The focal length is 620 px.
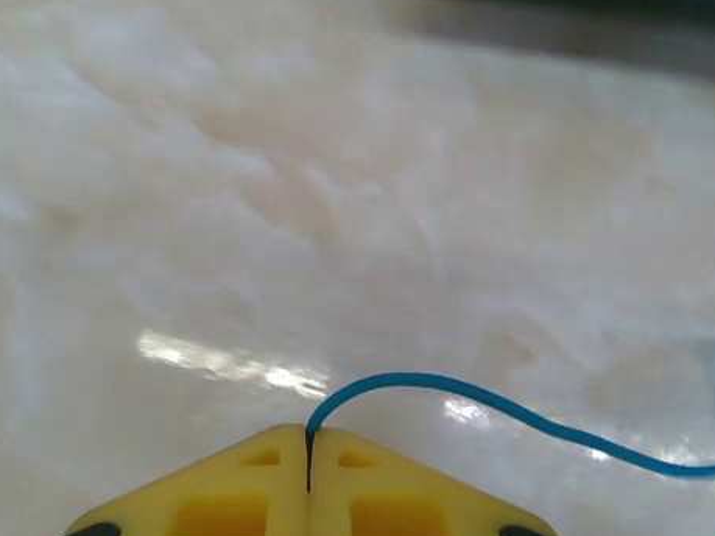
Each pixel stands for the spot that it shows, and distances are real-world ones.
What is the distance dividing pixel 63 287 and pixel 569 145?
0.136 metres

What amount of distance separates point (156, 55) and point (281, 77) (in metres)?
0.037

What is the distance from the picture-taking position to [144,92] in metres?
0.165

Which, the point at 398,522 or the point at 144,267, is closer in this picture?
the point at 398,522

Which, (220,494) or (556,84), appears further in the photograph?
(556,84)

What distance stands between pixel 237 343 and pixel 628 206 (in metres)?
0.102

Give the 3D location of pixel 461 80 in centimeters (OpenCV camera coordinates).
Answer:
(2.7, -5.0, 16.2)

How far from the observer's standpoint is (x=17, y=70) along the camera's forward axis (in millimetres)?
168

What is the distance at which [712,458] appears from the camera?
14.5 cm

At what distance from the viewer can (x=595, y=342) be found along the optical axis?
150 millimetres

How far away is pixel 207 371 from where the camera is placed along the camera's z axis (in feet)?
0.497

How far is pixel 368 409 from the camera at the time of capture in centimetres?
14.9

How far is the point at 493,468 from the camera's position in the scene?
5.74 inches

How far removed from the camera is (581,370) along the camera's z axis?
149 millimetres

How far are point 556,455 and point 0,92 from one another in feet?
0.581

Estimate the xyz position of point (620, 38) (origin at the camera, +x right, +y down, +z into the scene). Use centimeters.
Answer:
(6.9, -6.0, 16.3)

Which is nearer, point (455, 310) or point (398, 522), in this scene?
point (398, 522)

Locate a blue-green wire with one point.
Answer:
(521, 415)
